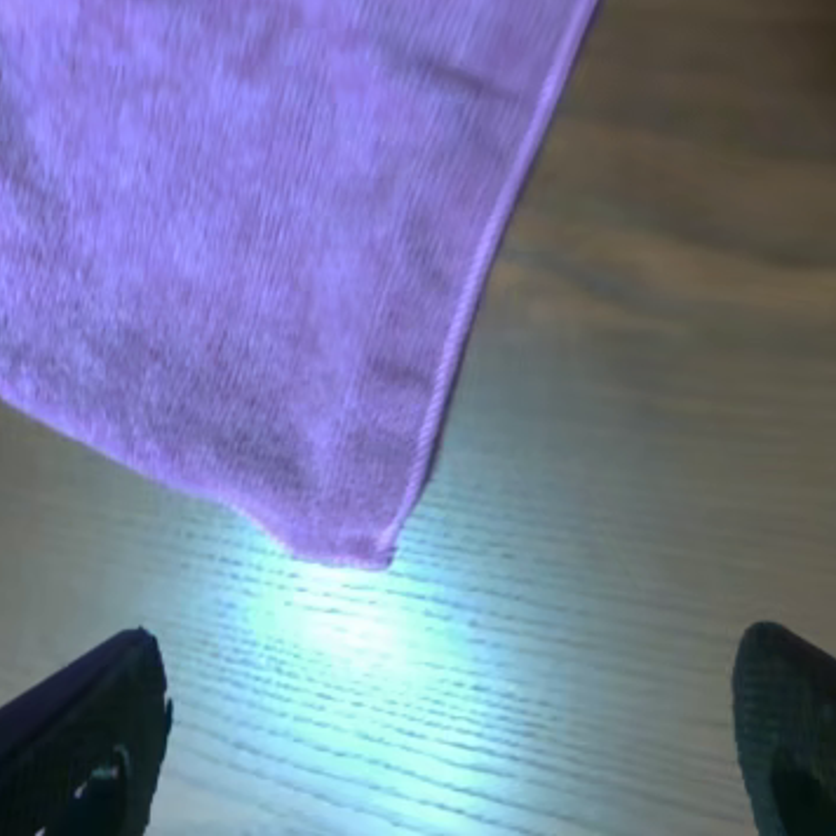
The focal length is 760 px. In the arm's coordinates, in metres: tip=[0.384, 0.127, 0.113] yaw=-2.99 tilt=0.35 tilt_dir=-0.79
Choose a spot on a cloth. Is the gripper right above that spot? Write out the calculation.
Cloth: pixel (158, 189)
Spot straight below the gripper: (531, 469)
Offset right in the picture ≈ -0.110 m
Offset up in the picture ≈ 0.079 m
Picture right, in the arm's axes = (cos(yaw), sin(yaw)) = (cos(-2.99), sin(-2.99)) = (-0.989, -0.151)
Picture up, in the arm's axes = (-sin(yaw), cos(yaw)) = (0.151, -0.989)
Move = offset right × picture right + offset up × picture up = -0.110 × (-0.989, -0.151) + 0.079 × (0.151, -0.989) = (0.121, -0.062) m
Target = tip + move = (0.384, 0.127) + (0.121, -0.062) = (0.505, 0.065) m
Distance to move = √(0.121² + (-0.062)²) = 0.136 m
Lined up (within 0.02 m)? 0.136 ≥ 0.02, so no
